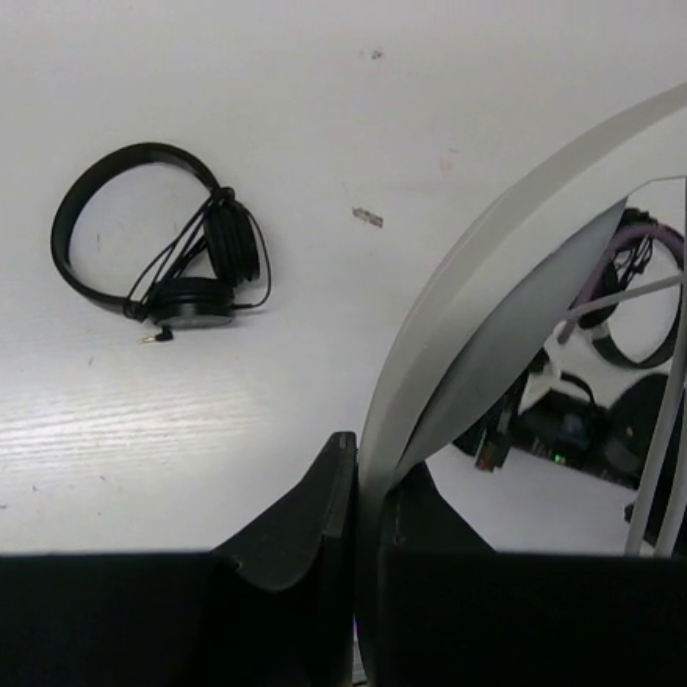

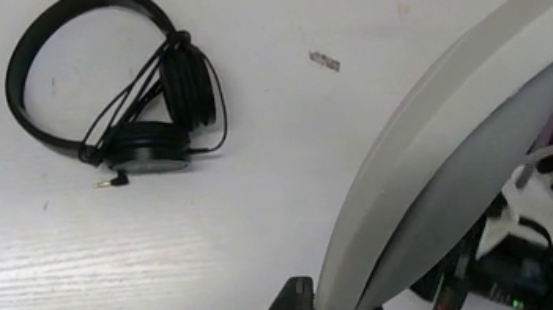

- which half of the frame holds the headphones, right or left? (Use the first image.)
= left
